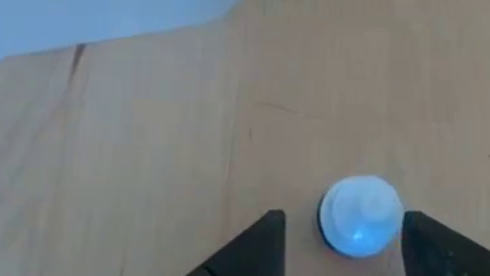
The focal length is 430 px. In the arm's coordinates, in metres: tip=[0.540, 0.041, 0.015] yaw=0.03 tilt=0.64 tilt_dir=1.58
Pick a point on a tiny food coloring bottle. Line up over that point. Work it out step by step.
Tiny food coloring bottle: at (361, 214)
Going straight down, the gripper lands at: (339, 244)
Offset right in the image ≈ 0.005 m
Offset up in the image ≈ 0.008 m
Image right, in the arm's axes = (cos(yaw), sin(yaw)) = (cos(0.03), sin(0.03)) = (1.000, 0.030)
Image up, in the arm's axes = (-sin(yaw), cos(yaw)) = (-0.030, 1.000)
Move = offset right × image right + offset up × image up = 0.005 × (1.000, 0.030) + 0.008 × (-0.030, 1.000) = (0.005, 0.008) m
New position = tip + move = (0.540, 0.041) + (0.005, 0.008) = (0.545, 0.049) m
Distance to move = √(0.005² + 0.008²) = 0.009 m
Already lined up (within 0.02 m)? 0.009 < 0.02, so yes
